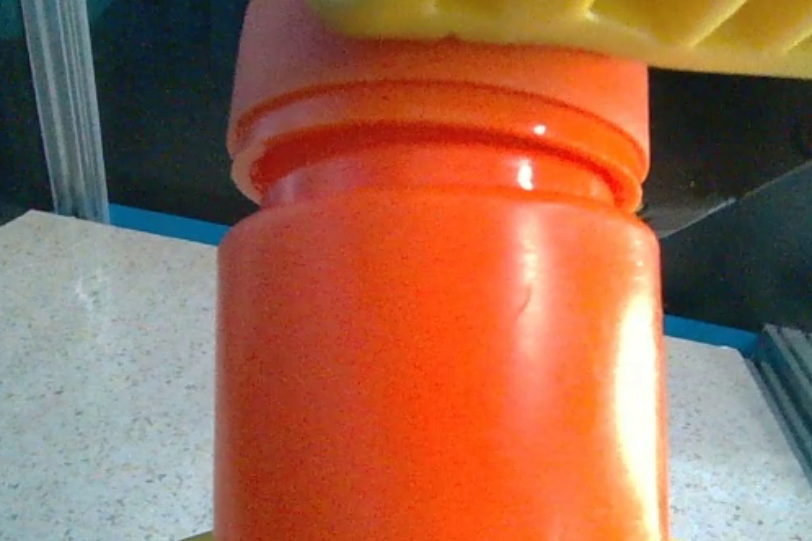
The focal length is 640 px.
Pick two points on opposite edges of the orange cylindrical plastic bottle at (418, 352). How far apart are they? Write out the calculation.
Physical size ~ 4.4 cm
Edges: (219, 348), (659, 359)
Size in the image = sqrt((659 - 219)**2 + (359 - 348)**2) = 440 px
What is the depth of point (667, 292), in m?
0.65
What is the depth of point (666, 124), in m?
0.12
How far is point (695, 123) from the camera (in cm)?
11.9
